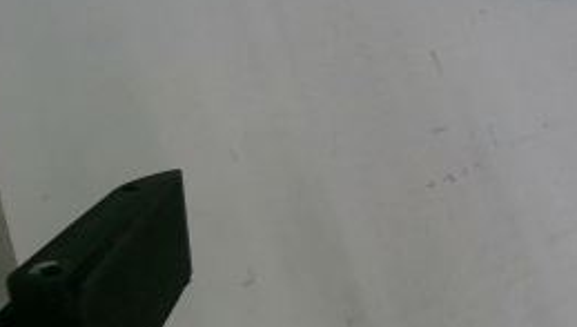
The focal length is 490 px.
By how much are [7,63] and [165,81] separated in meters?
0.082

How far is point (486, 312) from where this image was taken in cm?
23.7

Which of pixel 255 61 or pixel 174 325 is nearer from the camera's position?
pixel 174 325

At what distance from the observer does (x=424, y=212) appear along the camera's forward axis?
249 mm

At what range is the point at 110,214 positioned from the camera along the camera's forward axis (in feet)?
0.268

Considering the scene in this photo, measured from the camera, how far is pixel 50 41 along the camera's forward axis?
0.273m

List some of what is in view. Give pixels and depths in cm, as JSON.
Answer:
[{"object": "white sheet", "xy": [375, 123], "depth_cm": 26.1}]

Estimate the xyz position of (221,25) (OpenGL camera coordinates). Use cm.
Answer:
(-3.6, 7.6, -27.4)

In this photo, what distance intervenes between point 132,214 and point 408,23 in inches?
9.17

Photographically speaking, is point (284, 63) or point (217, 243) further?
point (284, 63)

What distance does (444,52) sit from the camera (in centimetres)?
27.0

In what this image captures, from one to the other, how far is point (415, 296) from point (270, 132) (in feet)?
0.372

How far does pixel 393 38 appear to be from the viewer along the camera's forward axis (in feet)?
0.892

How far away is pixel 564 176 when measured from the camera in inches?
9.94

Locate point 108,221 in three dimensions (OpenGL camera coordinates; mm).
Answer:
(-28, -9, -79)

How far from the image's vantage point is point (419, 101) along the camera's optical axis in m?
0.263

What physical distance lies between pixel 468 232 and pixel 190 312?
0.480 feet

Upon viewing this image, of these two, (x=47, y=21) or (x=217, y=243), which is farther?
(x=47, y=21)
